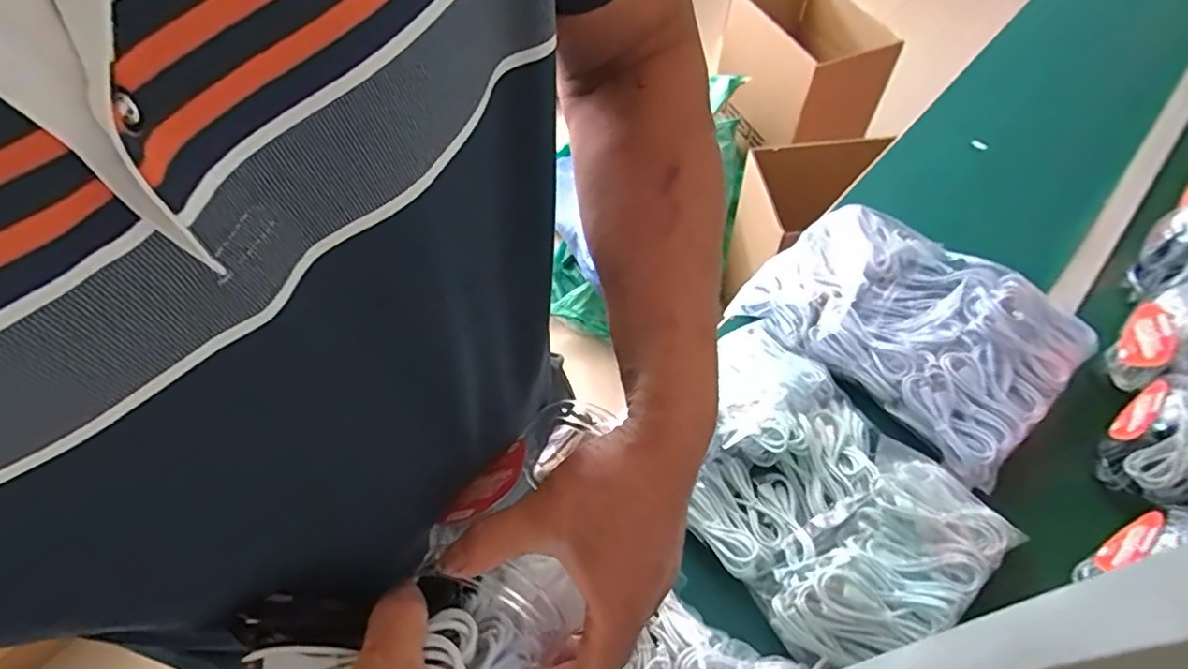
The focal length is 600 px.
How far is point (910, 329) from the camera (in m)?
0.693
